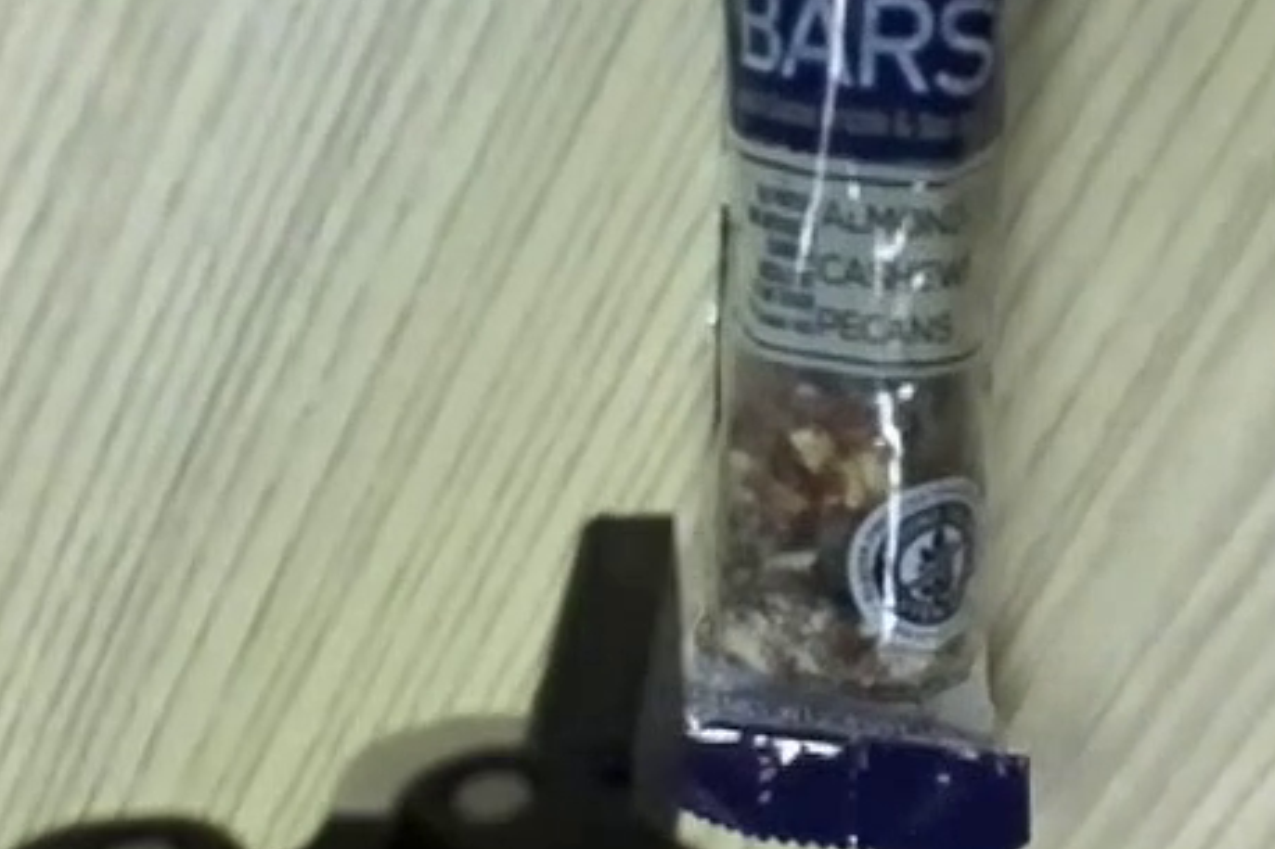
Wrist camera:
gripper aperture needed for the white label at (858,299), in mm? I'd estimate 27 mm.
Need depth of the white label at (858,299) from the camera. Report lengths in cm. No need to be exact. 22 cm, roughly.
